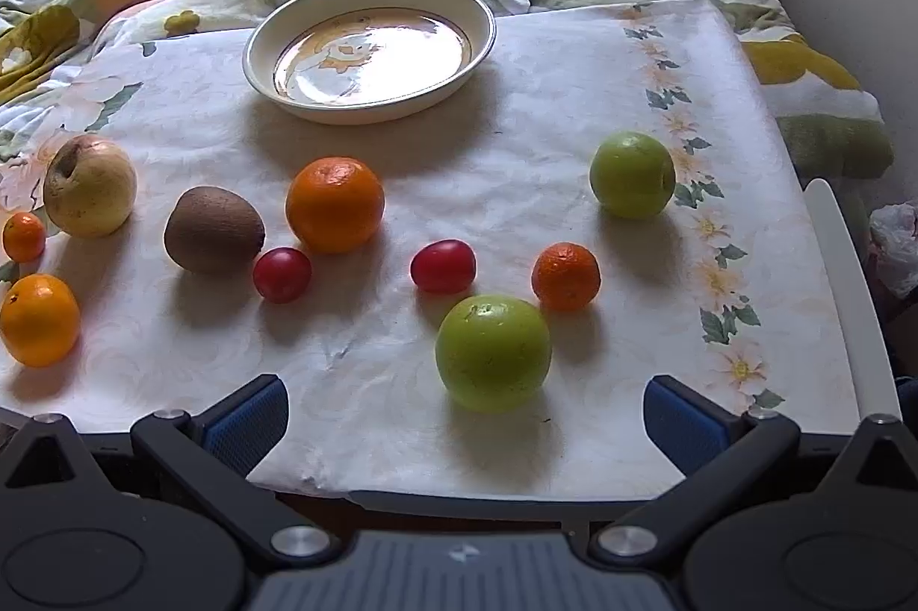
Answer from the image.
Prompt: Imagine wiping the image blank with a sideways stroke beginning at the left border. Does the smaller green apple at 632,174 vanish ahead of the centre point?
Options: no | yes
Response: no

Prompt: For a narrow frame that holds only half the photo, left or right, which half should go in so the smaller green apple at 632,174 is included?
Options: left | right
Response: right

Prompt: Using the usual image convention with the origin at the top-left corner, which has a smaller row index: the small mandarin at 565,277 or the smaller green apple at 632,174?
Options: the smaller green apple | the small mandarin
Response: the smaller green apple

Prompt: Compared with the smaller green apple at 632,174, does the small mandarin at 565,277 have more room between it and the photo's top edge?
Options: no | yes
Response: yes

